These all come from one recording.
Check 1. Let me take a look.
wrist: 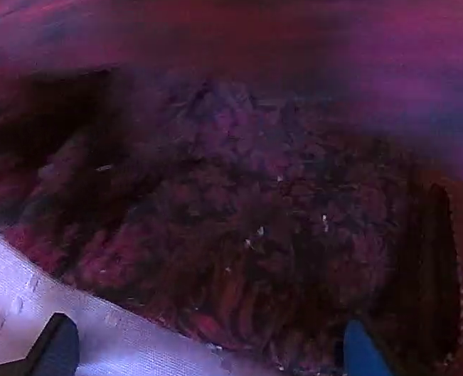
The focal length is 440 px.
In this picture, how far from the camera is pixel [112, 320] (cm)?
About 12.9 centimeters
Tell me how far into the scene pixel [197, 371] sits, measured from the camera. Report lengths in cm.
About 12.6 centimeters
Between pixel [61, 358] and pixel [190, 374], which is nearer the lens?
Pixel [61, 358]
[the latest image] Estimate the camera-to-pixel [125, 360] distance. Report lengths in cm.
About 12.2 centimeters
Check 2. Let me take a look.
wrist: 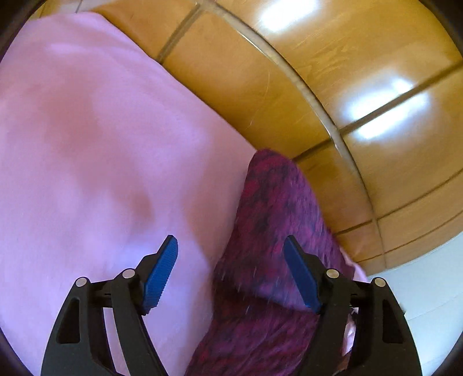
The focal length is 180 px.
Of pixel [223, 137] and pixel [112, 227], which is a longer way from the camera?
Pixel [223, 137]
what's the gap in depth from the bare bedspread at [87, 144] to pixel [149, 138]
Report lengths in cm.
About 5.7 centimeters
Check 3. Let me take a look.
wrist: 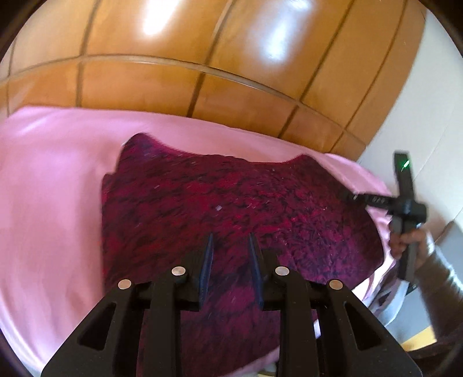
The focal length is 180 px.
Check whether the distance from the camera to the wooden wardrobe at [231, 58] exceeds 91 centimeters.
No
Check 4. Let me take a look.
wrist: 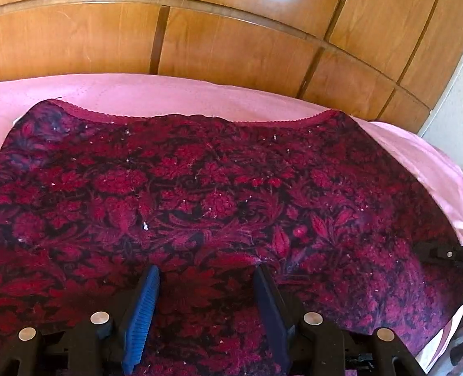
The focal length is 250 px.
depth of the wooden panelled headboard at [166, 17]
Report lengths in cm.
About 40.0 centimeters
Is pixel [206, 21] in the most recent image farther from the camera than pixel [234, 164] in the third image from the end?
Yes
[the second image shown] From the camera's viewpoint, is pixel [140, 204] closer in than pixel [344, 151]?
Yes
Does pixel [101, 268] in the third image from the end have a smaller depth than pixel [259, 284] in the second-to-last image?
No
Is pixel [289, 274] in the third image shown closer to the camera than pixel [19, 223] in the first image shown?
Yes
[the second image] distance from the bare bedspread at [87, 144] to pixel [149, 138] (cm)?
About 7.4 centimeters
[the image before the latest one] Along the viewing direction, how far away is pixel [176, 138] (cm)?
About 35.0 centimeters
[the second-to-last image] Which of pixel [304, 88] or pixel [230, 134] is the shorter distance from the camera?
Pixel [230, 134]
